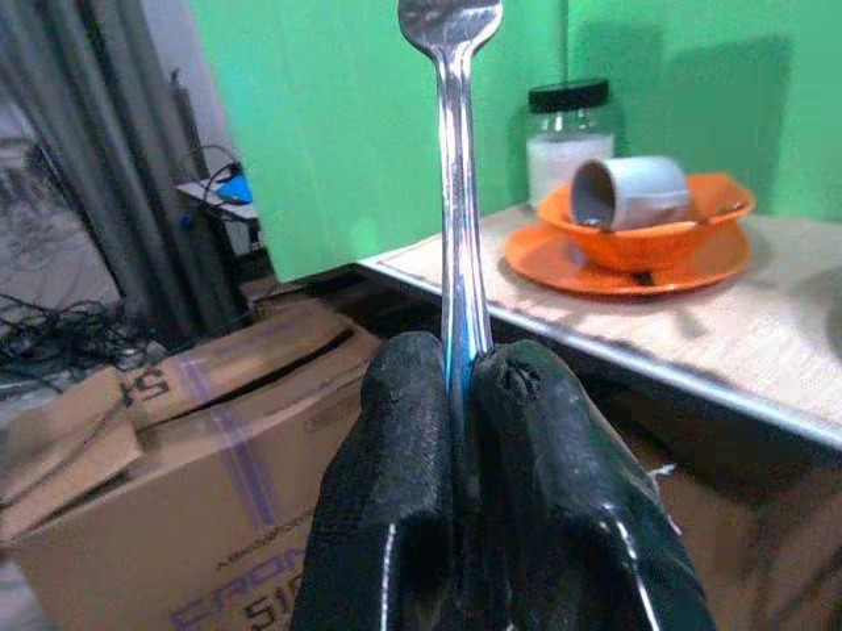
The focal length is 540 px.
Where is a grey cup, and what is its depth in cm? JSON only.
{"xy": [640, 192], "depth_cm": 46.5}
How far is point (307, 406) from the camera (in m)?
0.679
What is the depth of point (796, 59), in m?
0.495
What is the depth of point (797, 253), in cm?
47.9
